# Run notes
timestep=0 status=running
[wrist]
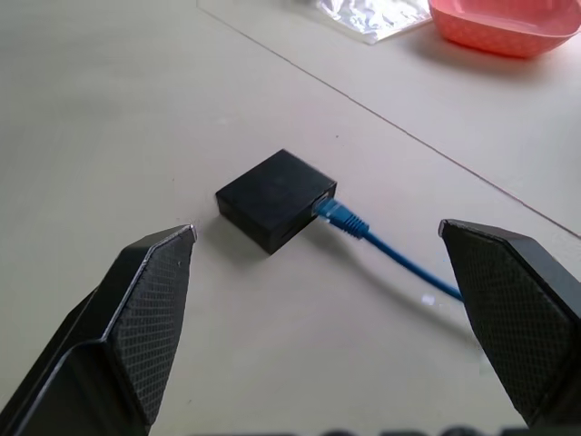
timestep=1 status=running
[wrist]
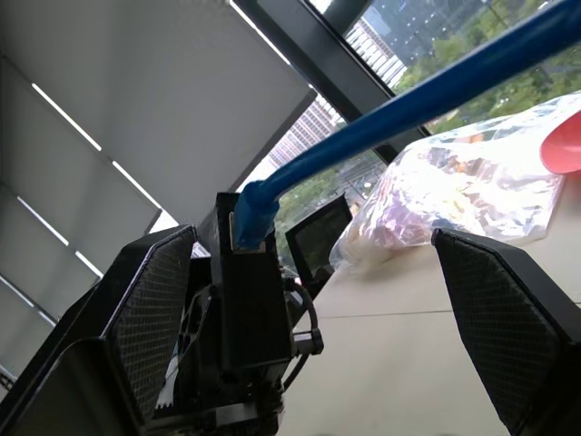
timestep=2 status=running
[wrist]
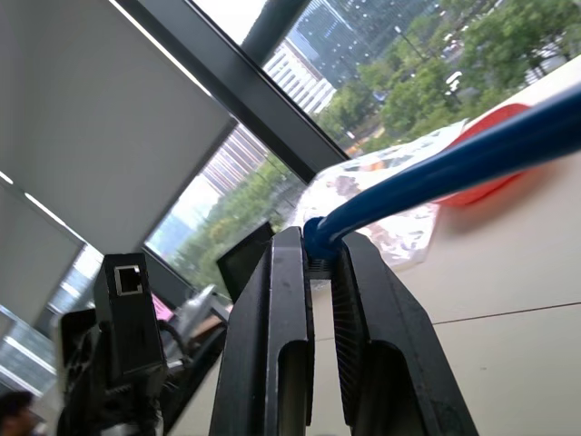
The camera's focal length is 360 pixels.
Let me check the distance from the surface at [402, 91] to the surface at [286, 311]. about 131.7 cm
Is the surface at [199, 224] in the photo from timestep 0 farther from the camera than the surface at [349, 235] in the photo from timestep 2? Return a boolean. true
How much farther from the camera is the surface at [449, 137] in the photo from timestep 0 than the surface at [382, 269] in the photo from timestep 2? 19.4 cm
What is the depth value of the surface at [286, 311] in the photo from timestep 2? about 6.4 cm
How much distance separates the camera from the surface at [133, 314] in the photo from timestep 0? about 6.4 cm
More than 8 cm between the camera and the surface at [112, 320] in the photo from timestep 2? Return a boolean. true
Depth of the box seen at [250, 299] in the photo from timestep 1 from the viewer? about 12.7 cm
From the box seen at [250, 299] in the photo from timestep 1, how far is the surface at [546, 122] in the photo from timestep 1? about 45.7 cm
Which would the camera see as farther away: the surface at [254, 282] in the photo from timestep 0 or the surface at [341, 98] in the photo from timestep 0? the surface at [341, 98] in the photo from timestep 0
